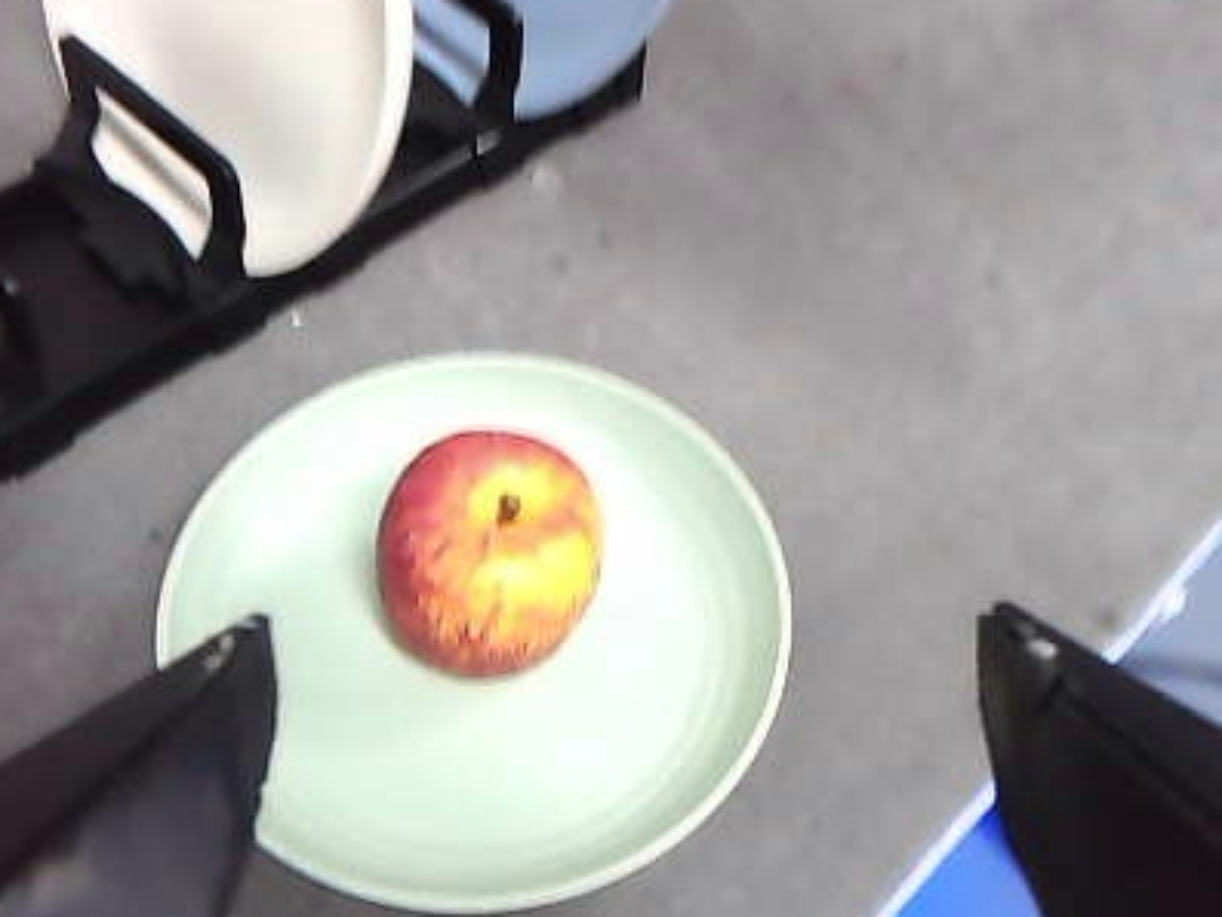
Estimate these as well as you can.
Question: Could you tell me the width of the apple?
Answer: 0.07 m

